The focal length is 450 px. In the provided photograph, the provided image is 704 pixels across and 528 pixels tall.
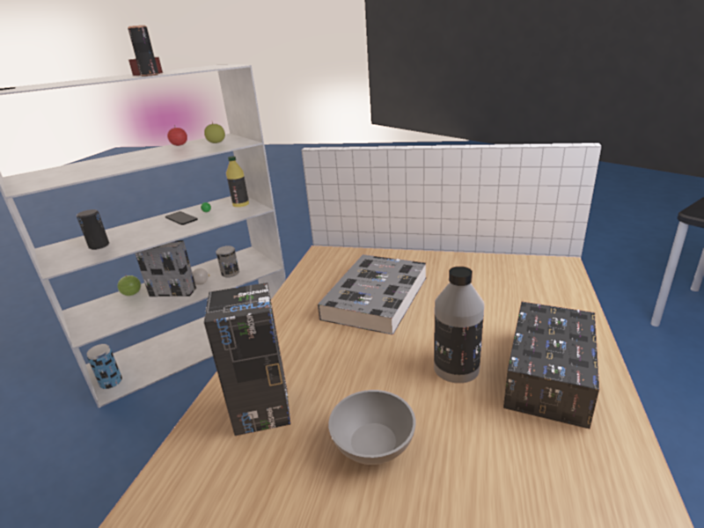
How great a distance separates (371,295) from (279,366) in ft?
0.933

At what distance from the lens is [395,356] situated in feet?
2.229

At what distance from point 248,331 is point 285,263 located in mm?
1973

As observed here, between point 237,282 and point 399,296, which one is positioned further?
point 237,282

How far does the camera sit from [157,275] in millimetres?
1655

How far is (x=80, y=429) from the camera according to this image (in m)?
1.476

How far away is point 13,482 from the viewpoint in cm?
131.1

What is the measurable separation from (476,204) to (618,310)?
126.4 centimetres

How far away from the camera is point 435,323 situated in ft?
1.994

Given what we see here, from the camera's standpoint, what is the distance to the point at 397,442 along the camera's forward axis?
532 mm

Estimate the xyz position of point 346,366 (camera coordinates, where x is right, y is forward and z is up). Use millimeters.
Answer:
(-9, 668, -153)

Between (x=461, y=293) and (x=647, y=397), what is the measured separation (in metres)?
1.233

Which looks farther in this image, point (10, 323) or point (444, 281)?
point (10, 323)

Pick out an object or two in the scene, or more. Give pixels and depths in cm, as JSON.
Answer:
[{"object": "box", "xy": [247, 357], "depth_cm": 51.6}, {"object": "bottle", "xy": [458, 328], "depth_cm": 57.8}, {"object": "book", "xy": [373, 294], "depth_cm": 78.1}]

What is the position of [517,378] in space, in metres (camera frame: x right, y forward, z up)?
(0.202, 0.544, -0.140)

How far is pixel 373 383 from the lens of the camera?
0.632 m

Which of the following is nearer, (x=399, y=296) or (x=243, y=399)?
(x=243, y=399)

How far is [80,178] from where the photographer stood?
52.56 inches
